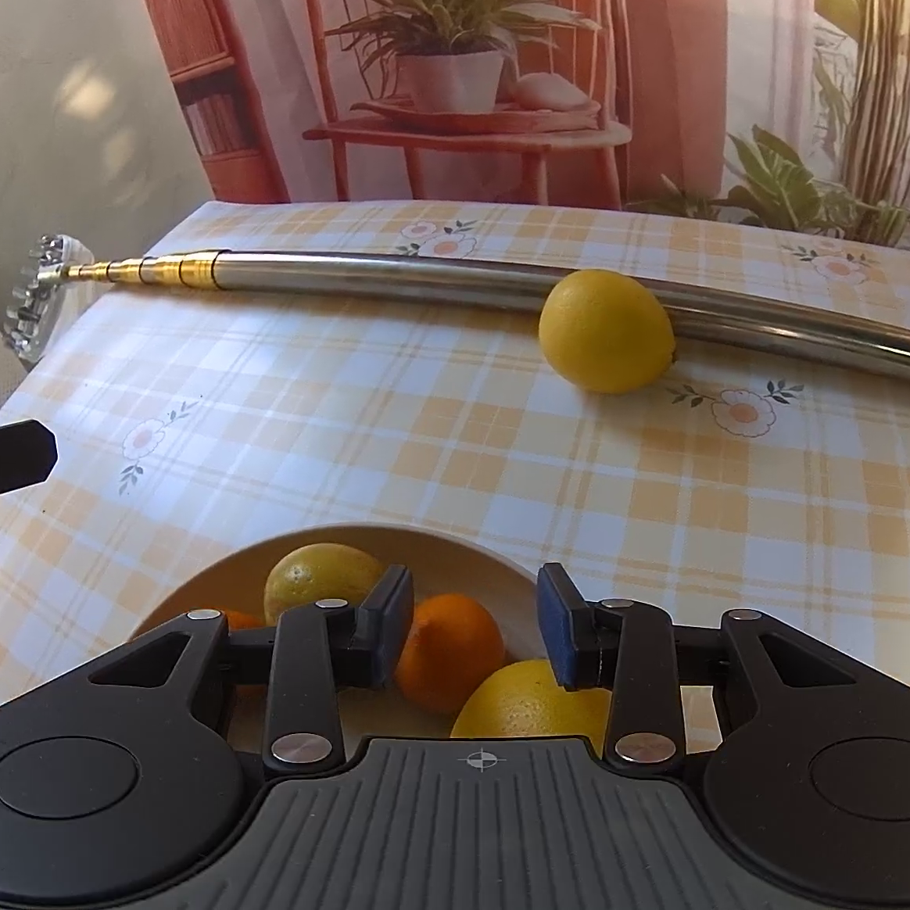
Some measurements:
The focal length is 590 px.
Moving the lemon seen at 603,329 horizontally to reach the tan bowl seen at 443,565: right or left?
A. right
B. left
-> B
Is the lemon too wide to be grasped by fingers that can open only to 12 centimetres?
A. Yes
B. No
-> B
